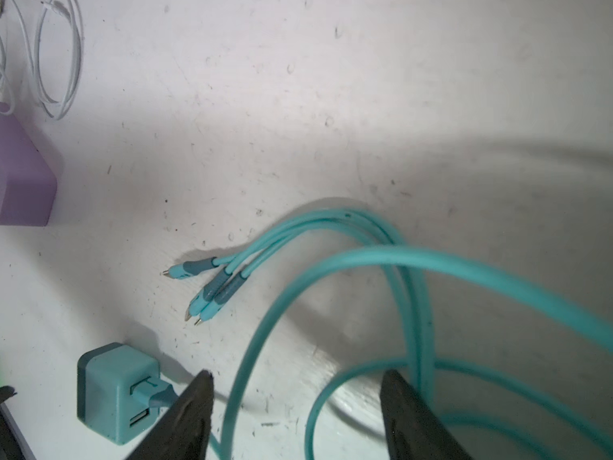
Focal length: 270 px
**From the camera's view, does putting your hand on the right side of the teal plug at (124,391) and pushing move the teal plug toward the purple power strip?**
yes

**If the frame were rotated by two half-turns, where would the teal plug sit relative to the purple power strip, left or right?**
right

